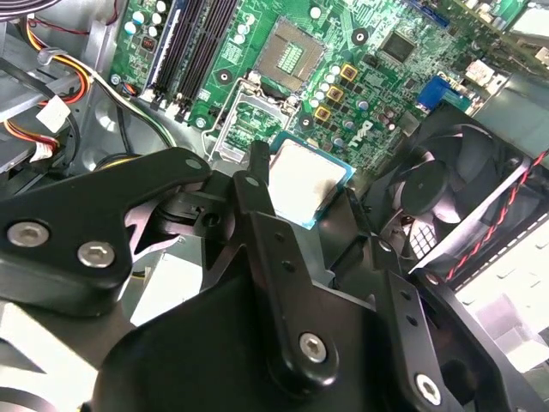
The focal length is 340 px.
* **pixel (274, 366)/pixel (158, 112) closer to camera:** pixel (274, 366)
* **distance between pixel (190, 100) and pixel (135, 121):** 2.4 in
* **pixel (243, 27)/pixel (364, 238) farther from lens:** pixel (243, 27)
* **measured distance pixel (274, 366) to pixel (158, 112):** 10.6 in
* **depth difference (pixel (135, 121) farther than pixel (244, 201)):** 7.7 in
* **spatial distance pixel (364, 238) to pixel (243, 27):** 7.4 in
* **distance from camera to pixel (190, 100):** 10.6 in
